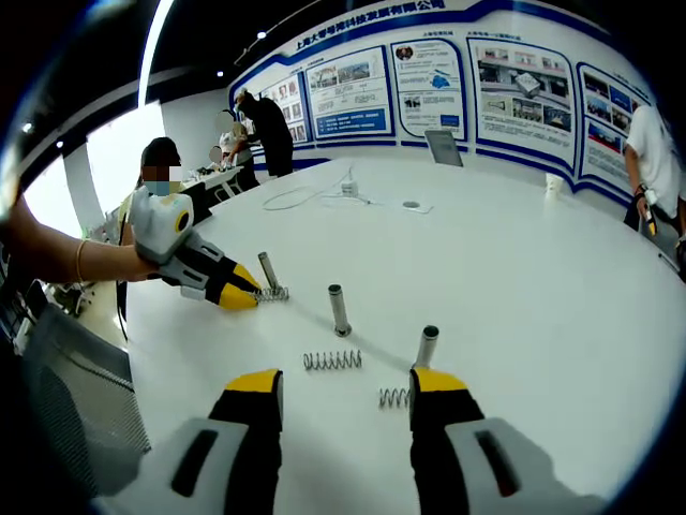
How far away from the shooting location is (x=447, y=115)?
156.7cm

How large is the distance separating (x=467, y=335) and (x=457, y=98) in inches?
84.14

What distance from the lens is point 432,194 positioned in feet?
1.774

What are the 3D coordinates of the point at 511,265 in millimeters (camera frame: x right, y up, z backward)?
(245, 0, -270)

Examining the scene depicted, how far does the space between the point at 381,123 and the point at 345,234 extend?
7.279ft

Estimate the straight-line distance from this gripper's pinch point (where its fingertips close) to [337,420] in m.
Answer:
0.063

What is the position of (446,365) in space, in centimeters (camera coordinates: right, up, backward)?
(8.8, -8.9, -17.2)

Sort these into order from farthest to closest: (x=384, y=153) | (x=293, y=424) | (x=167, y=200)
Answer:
1. (x=384, y=153)
2. (x=167, y=200)
3. (x=293, y=424)

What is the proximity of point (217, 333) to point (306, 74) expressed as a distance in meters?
3.211

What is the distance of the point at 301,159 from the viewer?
309.1cm

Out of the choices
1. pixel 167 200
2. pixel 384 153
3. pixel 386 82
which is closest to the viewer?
pixel 167 200

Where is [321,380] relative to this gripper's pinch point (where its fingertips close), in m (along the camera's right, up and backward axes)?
(-0.027, -0.039, -0.052)

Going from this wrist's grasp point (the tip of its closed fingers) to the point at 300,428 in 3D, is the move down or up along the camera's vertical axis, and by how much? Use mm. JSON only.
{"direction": "down", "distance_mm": 66}

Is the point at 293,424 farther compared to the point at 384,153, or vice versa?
the point at 384,153

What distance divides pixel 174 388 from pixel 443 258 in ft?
1.262

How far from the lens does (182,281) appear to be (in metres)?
0.208

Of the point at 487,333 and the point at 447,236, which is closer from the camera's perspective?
the point at 487,333

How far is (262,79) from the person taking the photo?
2536 mm

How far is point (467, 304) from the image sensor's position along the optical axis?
0.747 ft

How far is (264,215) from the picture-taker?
0.542 m

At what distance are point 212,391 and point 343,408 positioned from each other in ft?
0.423

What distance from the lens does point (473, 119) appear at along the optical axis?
143.7 cm

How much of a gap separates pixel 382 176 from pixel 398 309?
61.7 centimetres

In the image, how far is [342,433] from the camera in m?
0.135

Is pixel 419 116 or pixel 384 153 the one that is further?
pixel 384 153

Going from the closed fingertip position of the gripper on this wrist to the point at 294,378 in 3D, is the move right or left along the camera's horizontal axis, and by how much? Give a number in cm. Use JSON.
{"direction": "left", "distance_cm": 5.2}

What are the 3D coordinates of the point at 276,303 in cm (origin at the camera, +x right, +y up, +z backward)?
(-8.8, -4.7, -26.6)
